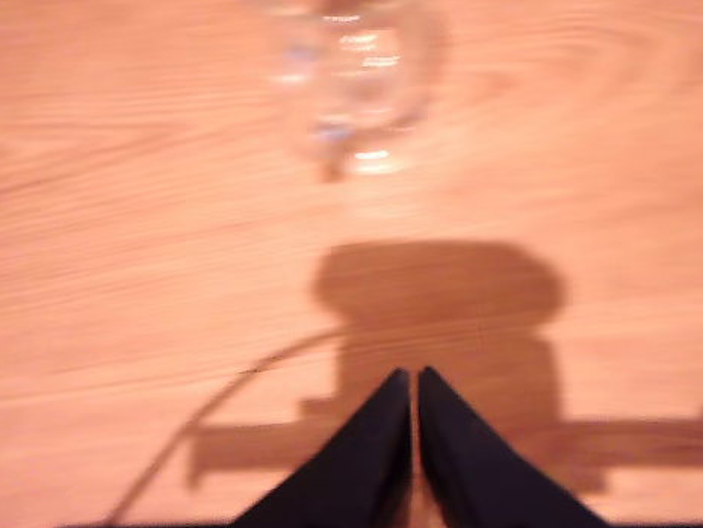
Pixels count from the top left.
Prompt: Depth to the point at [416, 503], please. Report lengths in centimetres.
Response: Its depth is about 25.0 centimetres.

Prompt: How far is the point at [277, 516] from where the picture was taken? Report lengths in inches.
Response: I'd say 3.2 inches.

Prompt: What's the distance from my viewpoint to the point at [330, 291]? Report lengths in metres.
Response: 0.281 metres or so.

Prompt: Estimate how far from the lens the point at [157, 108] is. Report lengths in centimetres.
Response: Roughly 31.7 centimetres.

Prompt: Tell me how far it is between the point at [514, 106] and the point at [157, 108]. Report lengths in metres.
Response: Roughly 0.161 metres.

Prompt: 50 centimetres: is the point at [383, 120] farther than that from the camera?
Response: no

